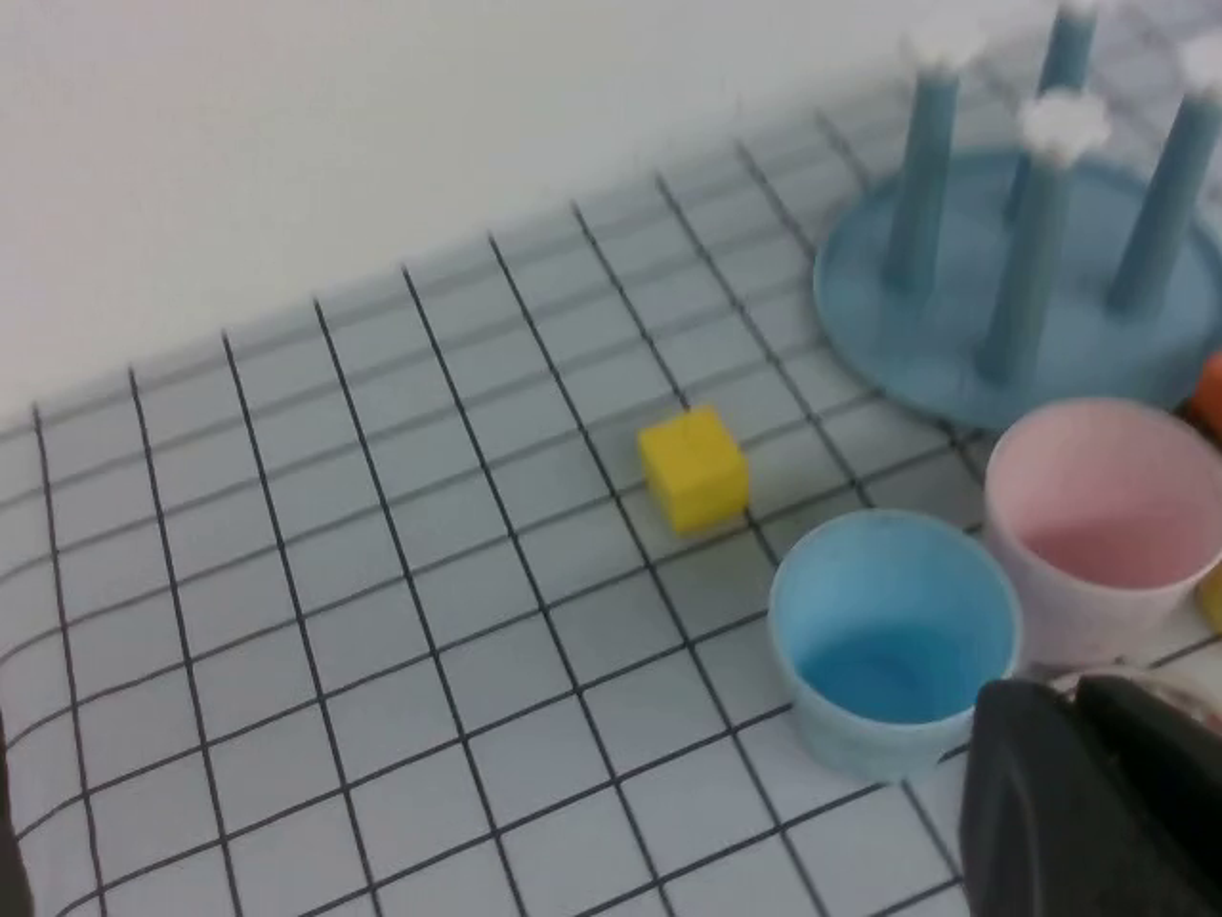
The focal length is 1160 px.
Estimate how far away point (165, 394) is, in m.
0.56
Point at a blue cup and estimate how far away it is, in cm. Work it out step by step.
Position in the image: (892, 612)
Endpoints: (863, 512), (936, 763)
Span in pixels = √((936 - 863)² + (763 - 512)²) = 261 px
Physical span ≈ 9.1 cm
Distance = focal length × physical span / span in pixels = 1160 × 9.1 / 261 = 40.4 cm
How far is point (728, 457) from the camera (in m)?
0.48
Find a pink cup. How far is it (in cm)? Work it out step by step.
Position in the image: (1100, 486)
Endpoints: (1103, 400), (1103, 661)
Span in pixels = 661 - 400 = 261 px
Physical span ≈ 9.6 cm
Distance = focal length × physical span / span in pixels = 1160 × 9.6 / 261 = 42.7 cm
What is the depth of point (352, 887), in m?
0.42
